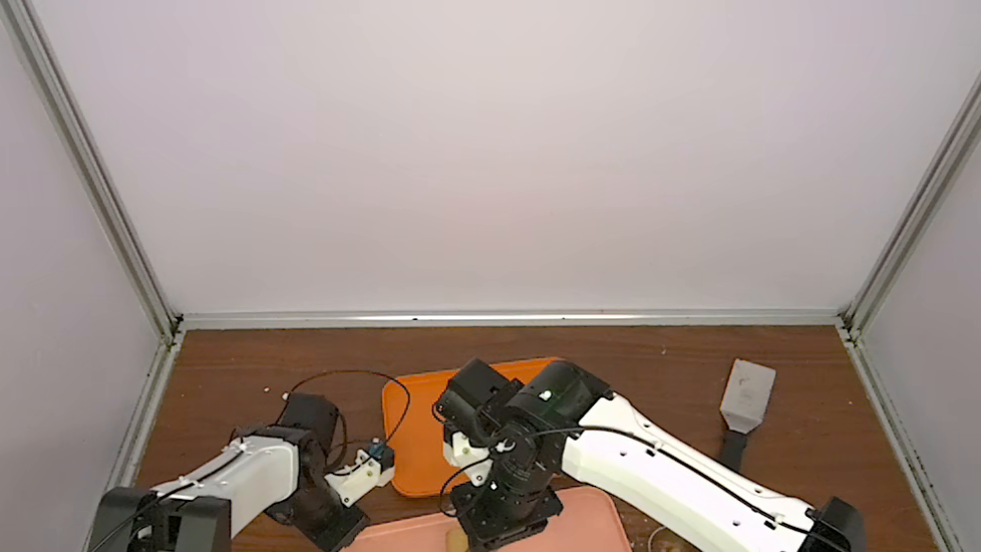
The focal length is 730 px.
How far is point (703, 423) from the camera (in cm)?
109.9
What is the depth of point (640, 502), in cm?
56.0
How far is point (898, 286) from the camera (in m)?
1.170
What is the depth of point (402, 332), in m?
1.254
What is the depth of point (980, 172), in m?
0.994
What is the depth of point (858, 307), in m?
1.237
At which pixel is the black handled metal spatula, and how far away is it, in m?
(743, 405), 1.124 m
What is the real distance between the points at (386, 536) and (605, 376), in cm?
42.6
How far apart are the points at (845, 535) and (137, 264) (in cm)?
106.6
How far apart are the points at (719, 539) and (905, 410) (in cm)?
82.6
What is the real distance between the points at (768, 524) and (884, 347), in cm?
86.9
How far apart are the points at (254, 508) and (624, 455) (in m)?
0.331
